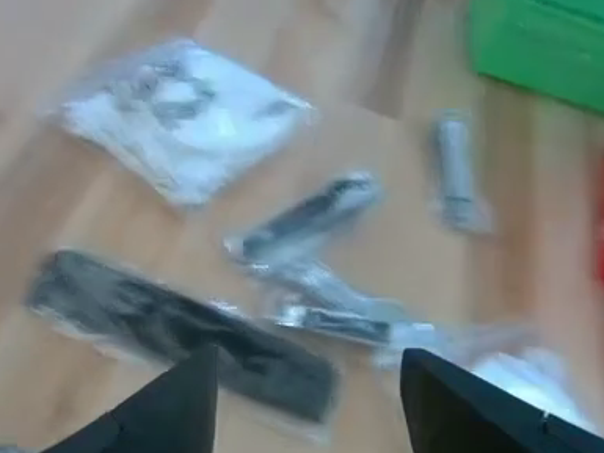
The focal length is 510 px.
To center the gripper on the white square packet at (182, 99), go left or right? Left.
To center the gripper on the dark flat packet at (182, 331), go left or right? Left.
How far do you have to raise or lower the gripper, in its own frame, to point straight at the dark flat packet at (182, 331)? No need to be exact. Down by 3 cm.
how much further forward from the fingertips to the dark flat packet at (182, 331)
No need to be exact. 9 cm.
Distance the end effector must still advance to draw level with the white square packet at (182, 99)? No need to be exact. 16 cm.
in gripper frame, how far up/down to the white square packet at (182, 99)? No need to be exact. Up by 5 cm.
